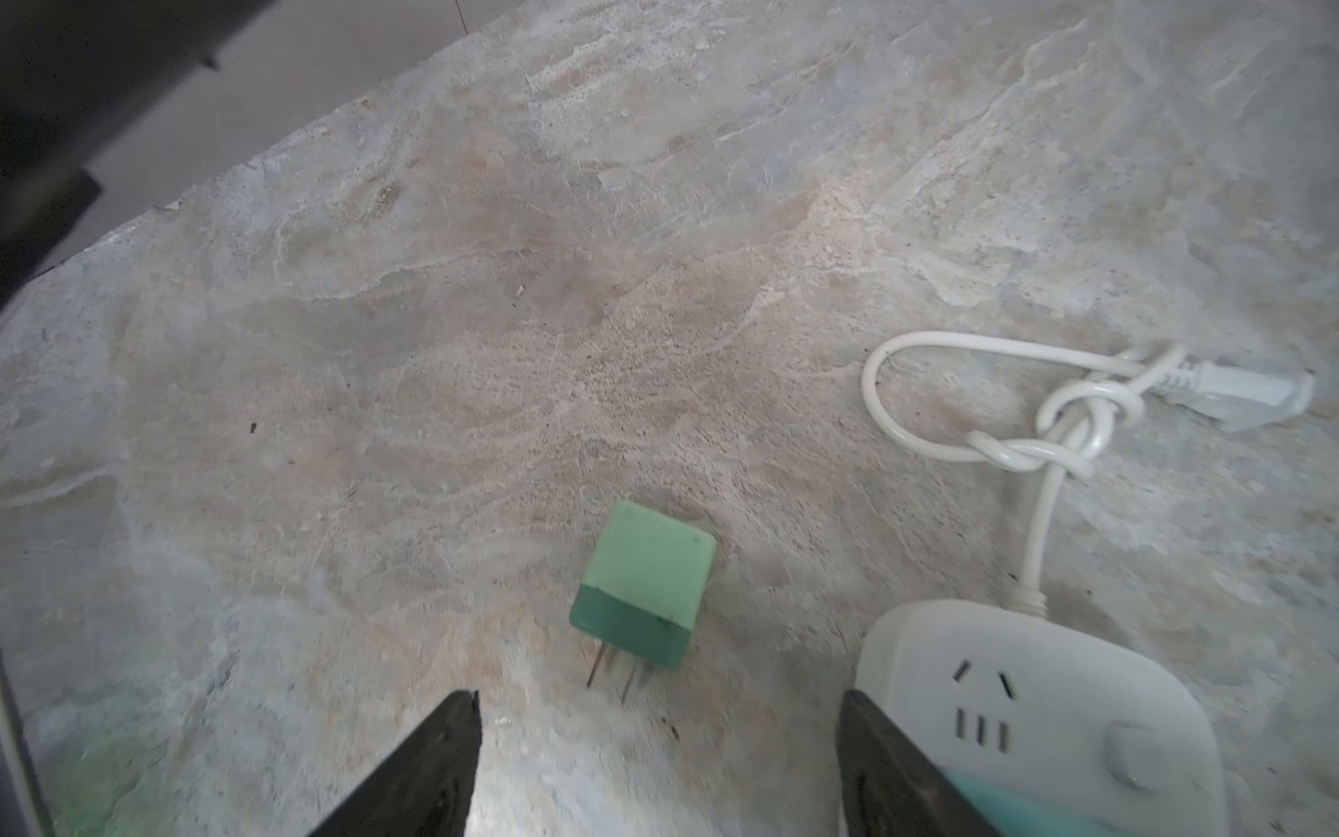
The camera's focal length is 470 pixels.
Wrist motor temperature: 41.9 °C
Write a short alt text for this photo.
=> A green two-pin adapter and a white power strip with a knotted cord lie on a mottled stone-like surface.
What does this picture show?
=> Between two dark gripper fingers, a small green adapter with metal prongs lies on a grey and brown marbled surface, with a white power strip and its knotted cord to the right.
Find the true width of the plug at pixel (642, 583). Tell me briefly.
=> That'd be about 4.0cm.
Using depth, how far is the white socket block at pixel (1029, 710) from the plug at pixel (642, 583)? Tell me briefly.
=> Somewhere around 12.7cm.
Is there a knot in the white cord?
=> Yes, the white cord is tied in a knot.
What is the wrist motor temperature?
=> 41.9 °C
